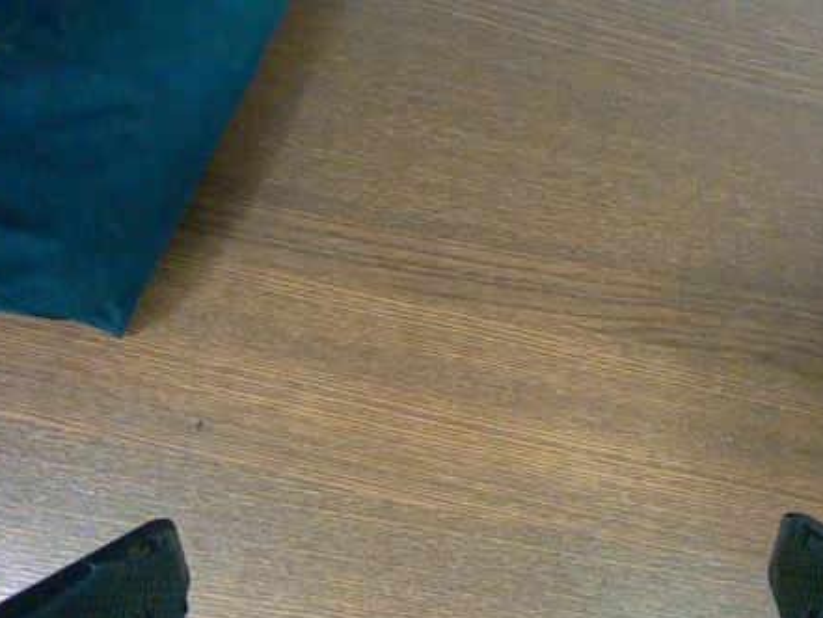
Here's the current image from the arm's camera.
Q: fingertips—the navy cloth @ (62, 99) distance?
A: roughly 29.2cm
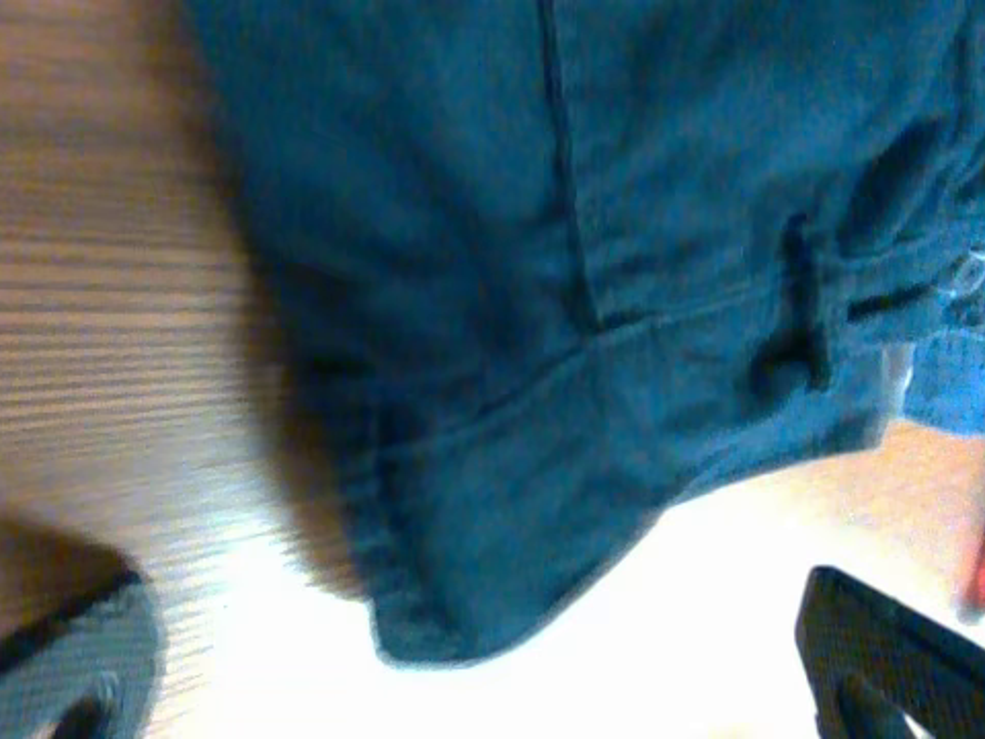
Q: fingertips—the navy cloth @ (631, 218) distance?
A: roughly 8.2cm
